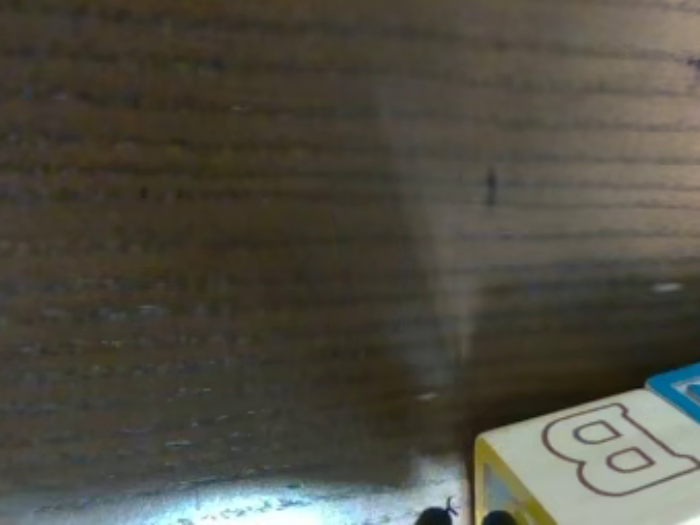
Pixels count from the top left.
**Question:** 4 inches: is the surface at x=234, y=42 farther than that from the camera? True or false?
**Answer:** False.

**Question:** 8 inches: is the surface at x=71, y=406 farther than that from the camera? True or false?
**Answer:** False.

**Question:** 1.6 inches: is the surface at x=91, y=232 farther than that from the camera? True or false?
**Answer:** True.

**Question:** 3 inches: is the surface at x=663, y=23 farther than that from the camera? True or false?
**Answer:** True.

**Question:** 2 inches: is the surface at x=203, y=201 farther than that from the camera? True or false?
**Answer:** True.

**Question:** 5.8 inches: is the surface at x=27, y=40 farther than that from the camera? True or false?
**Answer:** False.

